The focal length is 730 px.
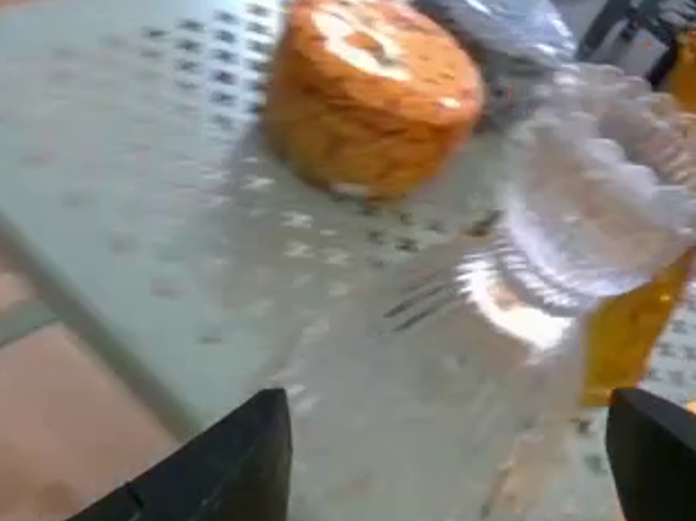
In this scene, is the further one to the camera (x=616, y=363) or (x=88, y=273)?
(x=616, y=363)

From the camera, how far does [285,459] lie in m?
0.100

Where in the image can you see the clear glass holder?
[591,222]

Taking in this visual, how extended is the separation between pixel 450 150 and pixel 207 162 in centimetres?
7.0

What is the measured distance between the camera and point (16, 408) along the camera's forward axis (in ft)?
0.971

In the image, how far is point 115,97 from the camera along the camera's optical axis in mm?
210

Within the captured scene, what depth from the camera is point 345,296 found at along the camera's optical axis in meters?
0.193

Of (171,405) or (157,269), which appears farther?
(157,269)

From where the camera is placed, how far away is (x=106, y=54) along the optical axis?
0.221m

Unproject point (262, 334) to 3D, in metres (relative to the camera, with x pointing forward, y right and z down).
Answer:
(0.174, -0.020, 0.018)

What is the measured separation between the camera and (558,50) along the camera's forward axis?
0.258 meters

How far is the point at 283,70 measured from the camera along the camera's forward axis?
0.206 meters

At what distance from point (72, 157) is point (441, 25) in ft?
0.424

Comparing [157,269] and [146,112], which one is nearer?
[157,269]

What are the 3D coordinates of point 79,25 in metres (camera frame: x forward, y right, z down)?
(0.225, -0.079, -0.069)

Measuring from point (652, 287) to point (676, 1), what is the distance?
3301 mm

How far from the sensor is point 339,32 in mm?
204

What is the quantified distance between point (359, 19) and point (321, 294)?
0.269 feet
